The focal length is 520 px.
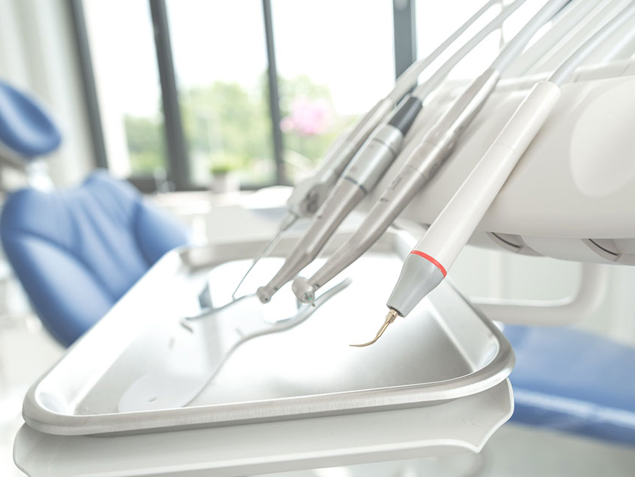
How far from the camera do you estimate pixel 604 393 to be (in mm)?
902

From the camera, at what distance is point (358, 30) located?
6.55 ft

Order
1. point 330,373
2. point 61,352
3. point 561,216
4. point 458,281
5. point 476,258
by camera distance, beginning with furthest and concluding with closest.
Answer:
1. point 61,352
2. point 476,258
3. point 458,281
4. point 330,373
5. point 561,216

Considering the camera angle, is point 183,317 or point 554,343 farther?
point 554,343

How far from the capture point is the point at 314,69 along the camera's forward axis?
2129 millimetres

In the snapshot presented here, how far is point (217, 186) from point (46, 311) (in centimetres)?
134

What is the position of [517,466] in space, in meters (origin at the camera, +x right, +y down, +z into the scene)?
(0.48, 0.54, 1.25)

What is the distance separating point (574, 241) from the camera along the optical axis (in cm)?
23

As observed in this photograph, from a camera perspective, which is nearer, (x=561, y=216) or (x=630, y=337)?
(x=561, y=216)

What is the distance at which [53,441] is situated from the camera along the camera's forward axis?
229 millimetres

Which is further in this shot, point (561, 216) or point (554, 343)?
point (554, 343)

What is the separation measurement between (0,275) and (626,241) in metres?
2.07

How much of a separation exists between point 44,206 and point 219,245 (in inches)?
30.7

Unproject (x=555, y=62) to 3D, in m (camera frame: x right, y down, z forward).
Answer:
(0.14, -0.11, 0.32)

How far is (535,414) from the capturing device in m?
0.88

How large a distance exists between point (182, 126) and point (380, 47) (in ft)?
3.09

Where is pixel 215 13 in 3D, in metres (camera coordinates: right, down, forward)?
(-0.42, -0.93, 2.16)

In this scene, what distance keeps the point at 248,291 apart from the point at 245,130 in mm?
2009

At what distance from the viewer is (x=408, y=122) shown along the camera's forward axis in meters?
0.32

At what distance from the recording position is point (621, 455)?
1.26 meters

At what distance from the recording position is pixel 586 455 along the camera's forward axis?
127 cm

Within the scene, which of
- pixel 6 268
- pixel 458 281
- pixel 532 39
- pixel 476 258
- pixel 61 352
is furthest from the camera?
pixel 6 268

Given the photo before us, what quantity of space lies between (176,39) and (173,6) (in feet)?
0.43
